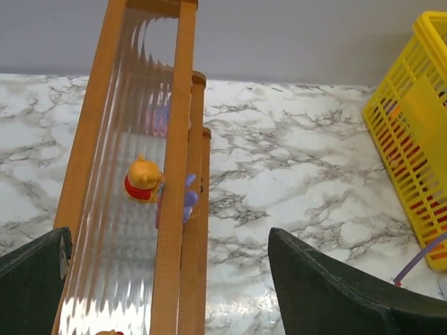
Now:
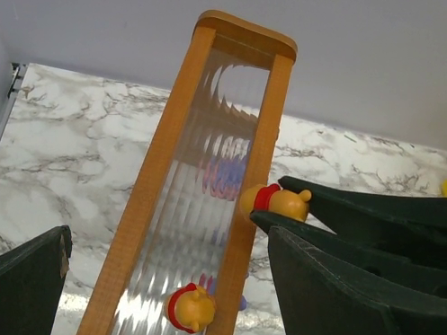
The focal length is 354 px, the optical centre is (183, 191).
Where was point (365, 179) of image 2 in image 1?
[297, 120]
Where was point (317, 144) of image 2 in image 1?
[250, 98]
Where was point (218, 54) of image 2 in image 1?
[132, 12]
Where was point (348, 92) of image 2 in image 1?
[263, 46]
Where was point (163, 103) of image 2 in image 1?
hidden
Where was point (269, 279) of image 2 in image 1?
[230, 217]
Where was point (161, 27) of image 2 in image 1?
[87, 15]
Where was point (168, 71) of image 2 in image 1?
hidden
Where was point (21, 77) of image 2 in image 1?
out of view
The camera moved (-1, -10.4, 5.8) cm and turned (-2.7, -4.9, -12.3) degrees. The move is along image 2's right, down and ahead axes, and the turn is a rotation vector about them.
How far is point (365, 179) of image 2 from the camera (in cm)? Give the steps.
Match in image 1: (297, 120)
Lens distortion: small
With the camera's turn undone = (297, 120) rotated by (2.7, 4.9, 12.3) degrees = (348, 130)
Shift in y = 130 − 179 = -49 px
Pixels from centre = 130 − 191 = -61 px
Depth = (focal length × move down − pixels from centre × move ahead) ÷ shift = (354 × (-10.4) − (-61) × 5.8) ÷ (-49) = (-3681.6 − (-353.8)) ÷ (-49) = -3327.8 ÷ (-49) = 67.9 cm
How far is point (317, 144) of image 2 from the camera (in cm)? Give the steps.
Match in image 1: (250, 98)
Lens distortion: small
With the camera's turn undone = (250, 98) rotated by (2.7, 4.9, 12.3) degrees = (304, 98)
Shift in y = 98 − 144 = -46 px
Pixels from centre = 98 − 191 = -93 px
Depth = (focal length × move down − pixels from centre × move ahead) ÷ shift = (354 × (-10.4) − (-93) × 5.8) ÷ (-46) = (-3681.6 − (-539.4)) ÷ (-46) = -3142.2 ÷ (-46) = 68.3 cm
